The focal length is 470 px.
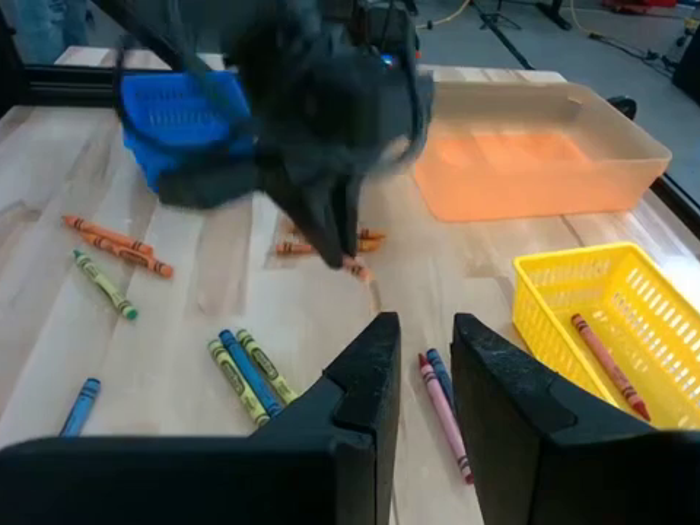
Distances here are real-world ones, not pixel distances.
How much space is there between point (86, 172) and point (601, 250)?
1.552 feet

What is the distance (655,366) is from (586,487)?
34.5cm

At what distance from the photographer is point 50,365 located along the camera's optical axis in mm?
319

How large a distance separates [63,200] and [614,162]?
0.51 meters

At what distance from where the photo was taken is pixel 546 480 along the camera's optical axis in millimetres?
59

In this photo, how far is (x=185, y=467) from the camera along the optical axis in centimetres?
3.5

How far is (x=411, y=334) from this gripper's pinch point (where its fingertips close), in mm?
248

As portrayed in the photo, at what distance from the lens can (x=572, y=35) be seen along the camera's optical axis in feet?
12.95

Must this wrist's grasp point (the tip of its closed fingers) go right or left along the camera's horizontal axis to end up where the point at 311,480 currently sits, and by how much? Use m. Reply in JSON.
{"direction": "left", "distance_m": 0.022}

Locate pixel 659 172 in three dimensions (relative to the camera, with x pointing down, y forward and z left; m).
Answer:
(-0.091, 0.453, -0.314)

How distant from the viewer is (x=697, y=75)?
3.03 meters

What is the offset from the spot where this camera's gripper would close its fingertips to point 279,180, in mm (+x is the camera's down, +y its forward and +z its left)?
(-65, 166, 59)

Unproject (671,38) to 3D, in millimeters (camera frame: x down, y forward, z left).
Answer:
(-1983, 3937, -2848)

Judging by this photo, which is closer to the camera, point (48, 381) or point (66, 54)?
point (48, 381)

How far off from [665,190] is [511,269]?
0.25 meters

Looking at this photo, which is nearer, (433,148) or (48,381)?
(48,381)

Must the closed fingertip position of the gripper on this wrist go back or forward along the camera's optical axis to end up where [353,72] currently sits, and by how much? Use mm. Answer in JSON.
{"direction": "forward", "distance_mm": 135}

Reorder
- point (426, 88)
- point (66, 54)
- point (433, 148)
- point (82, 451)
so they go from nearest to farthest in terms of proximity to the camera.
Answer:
point (82, 451) → point (426, 88) → point (433, 148) → point (66, 54)

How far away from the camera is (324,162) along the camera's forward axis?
26.8 centimetres

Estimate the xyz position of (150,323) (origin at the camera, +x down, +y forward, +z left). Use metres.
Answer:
(0.043, 0.349, 0.140)

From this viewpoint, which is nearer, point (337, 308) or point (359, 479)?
point (359, 479)

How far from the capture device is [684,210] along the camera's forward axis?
483 millimetres

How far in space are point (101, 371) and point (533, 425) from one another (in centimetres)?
31.8

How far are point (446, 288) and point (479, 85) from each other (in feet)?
1.02

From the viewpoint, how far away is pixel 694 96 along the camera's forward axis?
3054 mm

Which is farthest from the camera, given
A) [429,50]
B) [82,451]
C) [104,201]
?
[429,50]

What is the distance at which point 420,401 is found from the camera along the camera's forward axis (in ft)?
1.02
